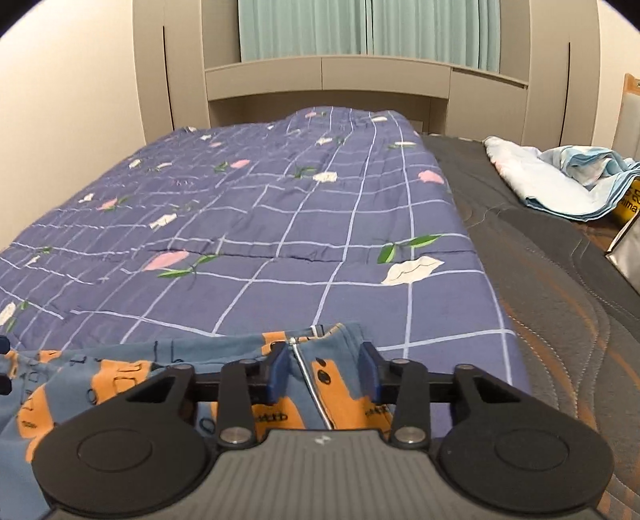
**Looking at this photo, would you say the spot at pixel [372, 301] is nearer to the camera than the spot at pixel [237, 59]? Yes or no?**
Yes.

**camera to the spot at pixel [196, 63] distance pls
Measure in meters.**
Roughly 1.3 metres.

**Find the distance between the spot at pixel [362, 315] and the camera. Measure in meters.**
Roughly 0.2 metres.

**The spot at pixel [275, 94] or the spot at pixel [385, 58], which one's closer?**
The spot at pixel [385, 58].

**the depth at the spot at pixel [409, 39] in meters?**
Roughly 1.4 metres.

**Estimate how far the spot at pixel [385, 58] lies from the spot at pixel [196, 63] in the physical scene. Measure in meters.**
Roughly 1.1 metres.

